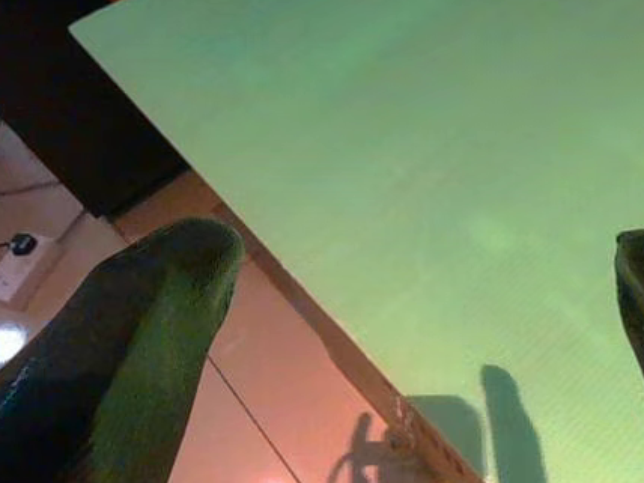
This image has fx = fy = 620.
**Is the separation between point 473,175 and the camera under 0.25 m? True or false?**
false

**Is it the case that point 212,100 is closer to the camera than point 515,345? True or false?**
false

**Please report the distance between the lens and point 586,226. Use a full sentence.**
From the look of it, point 586,226 is 0.301 m from the camera.

